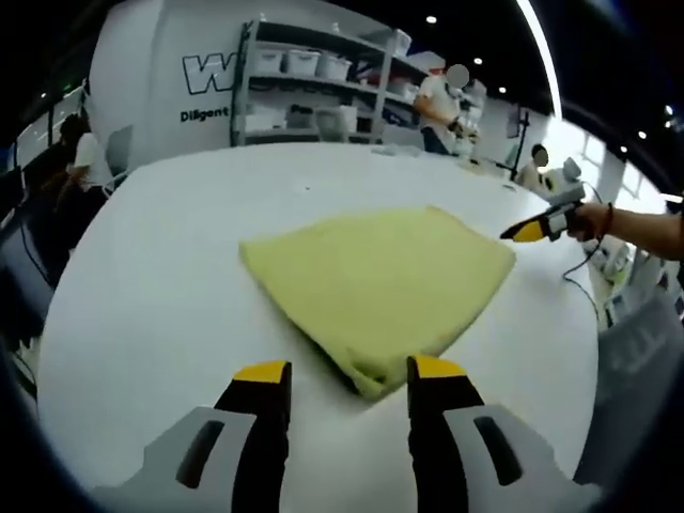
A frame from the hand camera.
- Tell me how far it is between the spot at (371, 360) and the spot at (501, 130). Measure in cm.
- Around 585.9 centimeters.
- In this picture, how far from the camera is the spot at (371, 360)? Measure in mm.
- Around 142 millimeters.
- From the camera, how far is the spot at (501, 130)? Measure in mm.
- Around 3736 millimeters.
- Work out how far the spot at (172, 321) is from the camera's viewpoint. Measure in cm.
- Around 14.8 centimeters.
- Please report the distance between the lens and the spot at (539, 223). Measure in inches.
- Around 10.1 inches.
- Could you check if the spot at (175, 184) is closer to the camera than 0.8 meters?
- Yes.
